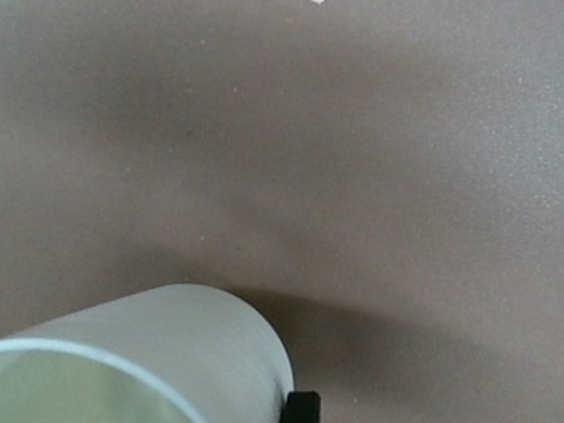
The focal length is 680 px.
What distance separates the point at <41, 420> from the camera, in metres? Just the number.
0.175
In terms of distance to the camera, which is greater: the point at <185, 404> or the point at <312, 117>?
point at <312, 117>
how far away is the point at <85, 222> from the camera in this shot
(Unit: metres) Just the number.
0.201
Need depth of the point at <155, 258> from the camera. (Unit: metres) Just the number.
0.200
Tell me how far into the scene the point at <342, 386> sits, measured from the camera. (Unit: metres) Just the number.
0.198
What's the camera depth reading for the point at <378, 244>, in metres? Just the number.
0.190
